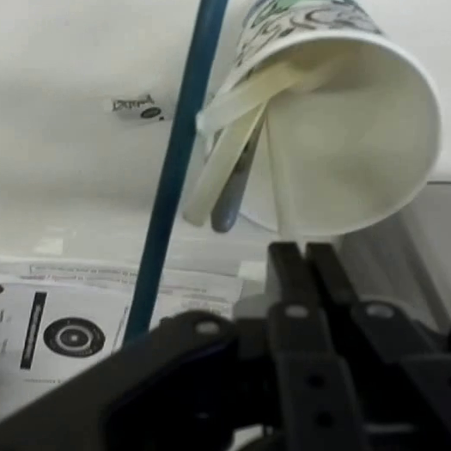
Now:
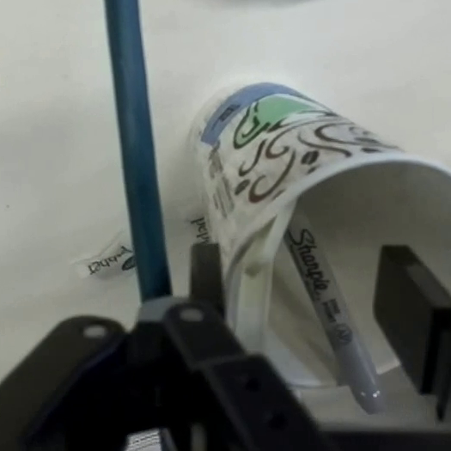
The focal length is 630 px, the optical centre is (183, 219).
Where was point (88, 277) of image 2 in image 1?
[110, 113]
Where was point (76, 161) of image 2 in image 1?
[138, 4]
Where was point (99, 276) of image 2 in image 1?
[119, 114]
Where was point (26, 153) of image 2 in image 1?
out of view
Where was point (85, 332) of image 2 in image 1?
on the gripper
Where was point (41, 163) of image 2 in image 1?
out of view
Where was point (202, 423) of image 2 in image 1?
on the gripper
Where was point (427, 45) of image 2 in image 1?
out of view
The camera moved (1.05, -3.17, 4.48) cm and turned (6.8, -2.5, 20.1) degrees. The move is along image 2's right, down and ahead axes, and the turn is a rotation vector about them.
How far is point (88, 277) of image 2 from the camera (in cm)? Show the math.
Match in image 1: (110, 113)
Lens distortion: small
Corrected for the turn = (110, 113) rotated by (-6.8, 2.5, -20.1) degrees = (119, 214)
Parallax in y = 214 - 277 = -63 px
Pixels from centre = 214 - 219 = -5 px
Depth = (focal length * move down - pixels from centre * move ahead) / parallax = (630 * (-3.17) - (-5) * 4.48) / (-63) = (-1997.1 - (-22.4)) / (-63) = -1974.7 / (-63) = 31.3 cm
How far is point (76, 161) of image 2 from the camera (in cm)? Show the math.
Match in image 1: (138, 4)
Lens distortion: small
Corrected for the turn = (138, 4) rotated by (-6.8, 2.5, -20.1) degrees = (110, 106)
Parallax in y = 106 - 161 = -55 px
Pixels from centre = 106 - 219 = -113 px
Depth = (focal length * move down - pixels from centre * move ahead) / parallax = (630 * (-3.17) - (-113) * 4.48) / (-55) = (-1997.1 - (-506.24)) / (-55) = -1490.86 / (-55) = 27.1 cm
